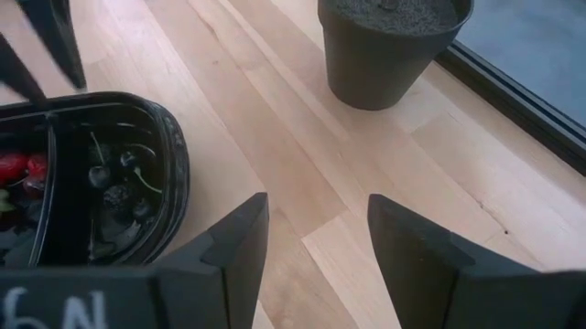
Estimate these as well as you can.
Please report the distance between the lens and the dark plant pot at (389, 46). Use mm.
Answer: 213 millimeters
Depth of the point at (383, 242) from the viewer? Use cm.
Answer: 9.1 centimeters
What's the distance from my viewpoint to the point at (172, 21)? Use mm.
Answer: 368 millimeters
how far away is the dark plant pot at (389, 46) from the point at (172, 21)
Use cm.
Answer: 28.4 centimeters
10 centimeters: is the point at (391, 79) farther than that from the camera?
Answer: yes
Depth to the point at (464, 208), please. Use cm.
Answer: 24.4 centimeters
